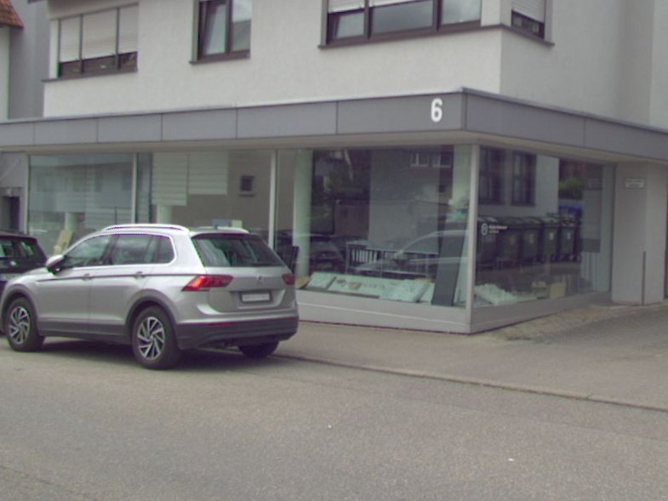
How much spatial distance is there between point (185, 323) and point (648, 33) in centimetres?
1051

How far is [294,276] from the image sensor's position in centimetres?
1054

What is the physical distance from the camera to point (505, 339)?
11870mm

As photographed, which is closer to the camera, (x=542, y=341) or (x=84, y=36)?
(x=542, y=341)

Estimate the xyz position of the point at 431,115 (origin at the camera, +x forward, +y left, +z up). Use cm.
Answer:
(1145, -135, 179)

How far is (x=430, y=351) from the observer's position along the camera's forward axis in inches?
426

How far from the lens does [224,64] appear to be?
1639 cm

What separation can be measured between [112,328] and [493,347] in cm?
475

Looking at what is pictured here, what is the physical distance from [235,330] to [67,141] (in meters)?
9.36

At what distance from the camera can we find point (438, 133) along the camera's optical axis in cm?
1175

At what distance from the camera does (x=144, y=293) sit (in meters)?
9.84

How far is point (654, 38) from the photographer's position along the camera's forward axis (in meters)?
15.2

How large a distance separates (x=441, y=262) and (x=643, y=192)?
5.05m

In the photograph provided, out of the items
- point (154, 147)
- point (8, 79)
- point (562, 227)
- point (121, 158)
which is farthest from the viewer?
point (8, 79)

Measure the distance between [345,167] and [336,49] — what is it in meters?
9.50

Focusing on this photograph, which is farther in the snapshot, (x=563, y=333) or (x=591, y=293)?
(x=591, y=293)

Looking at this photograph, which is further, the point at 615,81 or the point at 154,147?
the point at 154,147

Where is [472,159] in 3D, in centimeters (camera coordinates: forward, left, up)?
(1289, -215, 136)

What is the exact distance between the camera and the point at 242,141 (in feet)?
48.1

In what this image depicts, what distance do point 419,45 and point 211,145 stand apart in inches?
178

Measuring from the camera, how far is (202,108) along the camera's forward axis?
14585 mm

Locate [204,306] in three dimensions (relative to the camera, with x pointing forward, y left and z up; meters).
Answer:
(9.43, 1.38, -0.58)

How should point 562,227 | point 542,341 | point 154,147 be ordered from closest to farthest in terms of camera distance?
1. point 542,341
2. point 154,147
3. point 562,227
